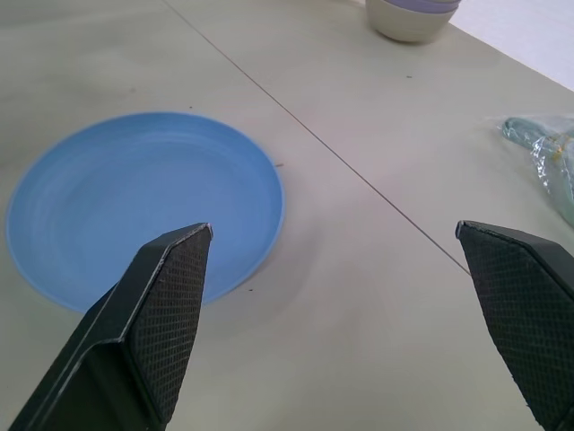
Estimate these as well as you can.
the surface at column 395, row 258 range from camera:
11.9 in
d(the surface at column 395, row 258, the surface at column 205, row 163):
7.3 in
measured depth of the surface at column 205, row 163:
12.6 in
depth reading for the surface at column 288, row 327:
9.6 in
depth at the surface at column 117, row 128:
12.4 in
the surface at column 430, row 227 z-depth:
13.1 in
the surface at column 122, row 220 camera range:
10.8 in
